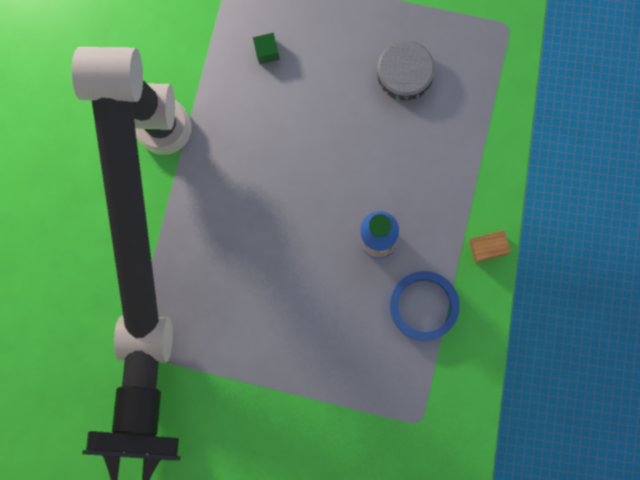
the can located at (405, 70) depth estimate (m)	1.37
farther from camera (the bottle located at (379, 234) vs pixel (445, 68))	pixel (445, 68)
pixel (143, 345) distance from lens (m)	1.29
